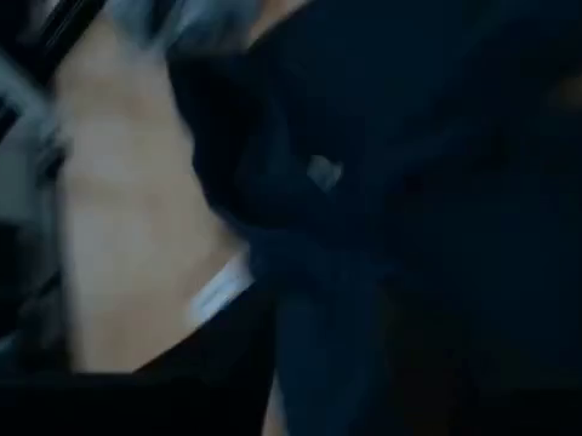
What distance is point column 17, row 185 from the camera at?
Somewhere near 54.0 cm.
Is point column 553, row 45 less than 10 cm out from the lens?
no
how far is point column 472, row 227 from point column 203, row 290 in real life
Approximately 19.0 cm.
